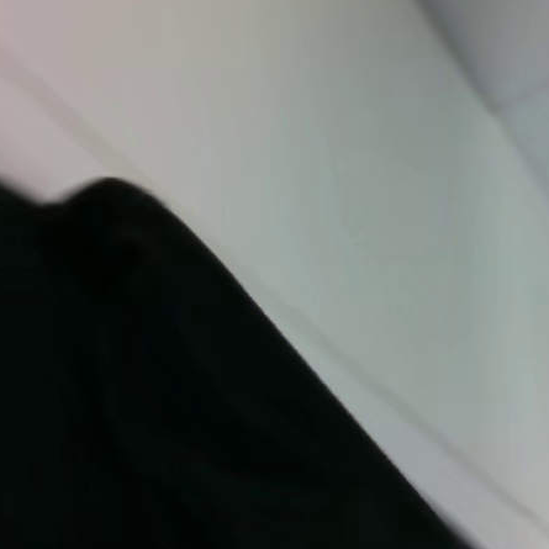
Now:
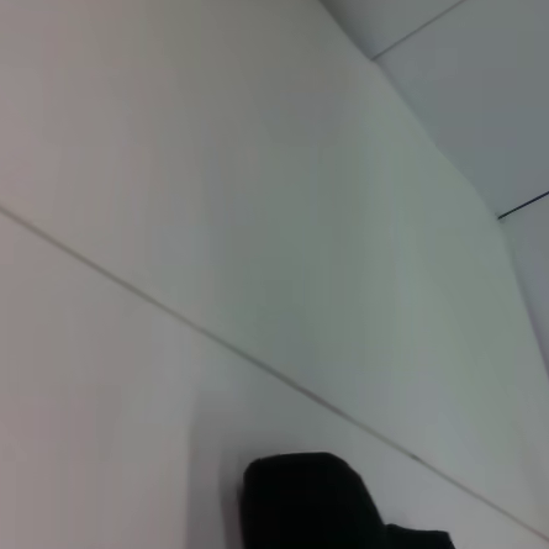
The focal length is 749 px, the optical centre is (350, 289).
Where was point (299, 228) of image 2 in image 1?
[421, 264]
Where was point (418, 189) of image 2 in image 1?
[527, 237]
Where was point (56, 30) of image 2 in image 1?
[219, 55]
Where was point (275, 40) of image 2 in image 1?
[402, 81]
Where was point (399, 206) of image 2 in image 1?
[510, 252]
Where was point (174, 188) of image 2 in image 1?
[315, 213]
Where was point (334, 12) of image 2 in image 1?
[453, 60]
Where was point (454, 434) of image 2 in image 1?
out of view
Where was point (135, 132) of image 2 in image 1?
[283, 157]
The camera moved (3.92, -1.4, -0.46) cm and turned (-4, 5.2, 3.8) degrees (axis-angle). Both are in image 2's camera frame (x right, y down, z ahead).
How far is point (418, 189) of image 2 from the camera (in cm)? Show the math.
In image 1: (527, 237)
Lens distortion: small
With the camera's turn undone = (527, 237) rotated by (4, -5.2, -3.8) degrees = (452, 176)
Disparity in x = 452 − 418 = 34 px
Pixels from centre = 452 − 350 = 102 px
Depth = (focal length × move right − pixels from centre × move ahead) ÷ disparity = (749 × 3.92 − 102 × (-0.46)) ÷ 34 = (2936.08 − (-46.92)) ÷ 34 = 2983 ÷ 34 = 87.7 cm
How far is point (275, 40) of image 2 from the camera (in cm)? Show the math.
In image 1: (402, 81)
Lens distortion: small
With the camera's turn undone = (402, 81) rotated by (4, -5.2, -3.8) degrees = (318, 23)
Disparity in x = 318 − 275 = 43 px
Pixels from centre = 318 − 350 = -32 px
Depth = (focal length × move right − pixels from centre × move ahead) ÷ disparity = (749 × 3.92 − (-32) × (-0.46)) ÷ 43 = (2936.08 − 14.72) ÷ 43 = 2921.36 ÷ 43 = 67.9 cm
